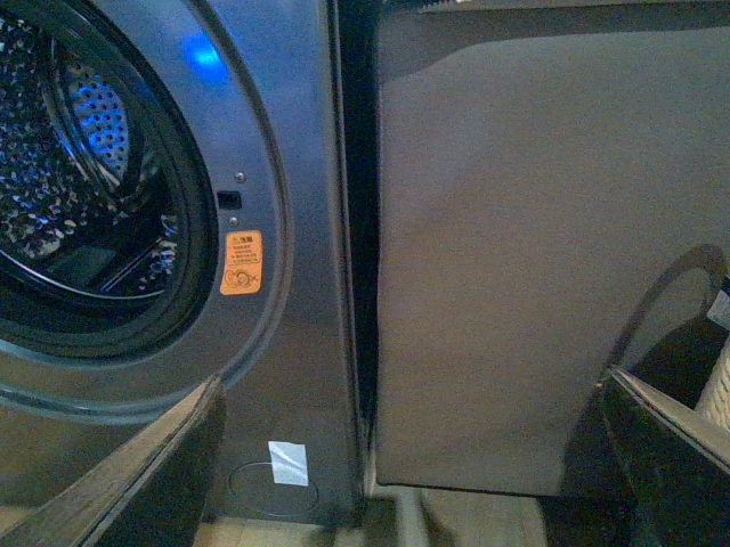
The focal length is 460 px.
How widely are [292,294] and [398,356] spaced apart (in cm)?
12.7

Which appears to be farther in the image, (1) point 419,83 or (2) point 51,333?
(2) point 51,333

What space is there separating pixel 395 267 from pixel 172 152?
20.5cm

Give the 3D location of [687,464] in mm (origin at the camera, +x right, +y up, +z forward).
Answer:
(55, -32, 77)

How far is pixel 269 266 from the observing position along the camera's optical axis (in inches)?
15.48

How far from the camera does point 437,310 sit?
41.9 centimetres

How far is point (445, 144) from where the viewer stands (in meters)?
0.341

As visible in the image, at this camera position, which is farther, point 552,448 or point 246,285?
point 552,448

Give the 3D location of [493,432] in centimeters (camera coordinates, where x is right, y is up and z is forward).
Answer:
(14.0, -16.9, 49.6)

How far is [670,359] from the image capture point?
1.366ft

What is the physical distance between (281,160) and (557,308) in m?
0.268

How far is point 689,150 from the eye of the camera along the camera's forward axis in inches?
12.74

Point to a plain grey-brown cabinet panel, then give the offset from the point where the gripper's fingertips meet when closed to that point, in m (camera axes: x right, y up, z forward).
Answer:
[524,251], offset (0.124, 0.045, 0.277)

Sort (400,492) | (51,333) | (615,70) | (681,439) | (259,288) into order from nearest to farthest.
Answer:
(681,439)
(615,70)
(259,288)
(51,333)
(400,492)

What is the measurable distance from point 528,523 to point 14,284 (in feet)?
2.283

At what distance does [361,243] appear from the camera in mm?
410

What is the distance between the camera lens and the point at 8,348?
0.489 m

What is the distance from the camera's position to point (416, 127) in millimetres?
338
